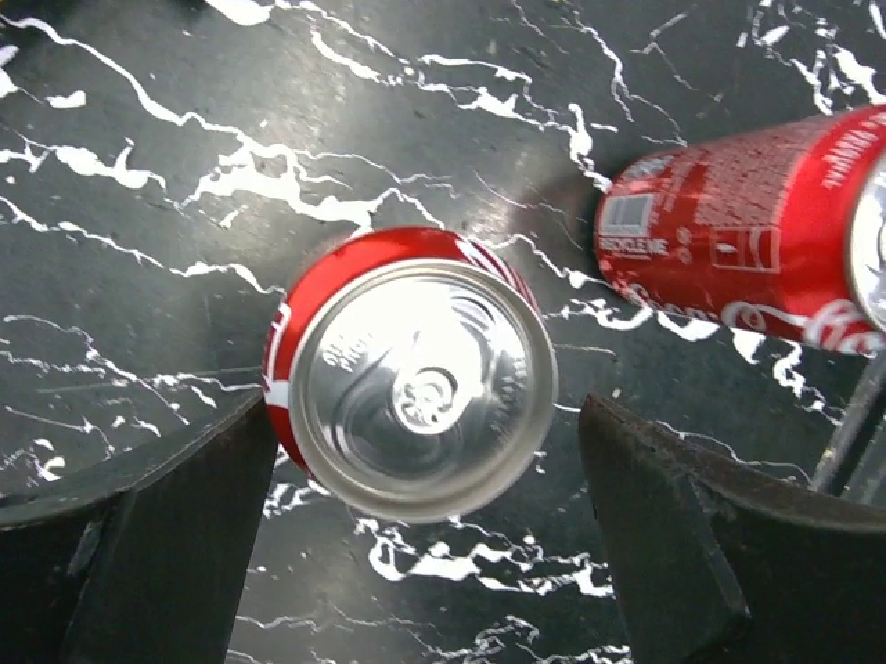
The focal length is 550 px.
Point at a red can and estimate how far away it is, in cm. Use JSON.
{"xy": [410, 370], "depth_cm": 10.5}
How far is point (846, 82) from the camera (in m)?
0.25
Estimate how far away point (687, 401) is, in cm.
25.9
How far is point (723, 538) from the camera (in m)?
0.07
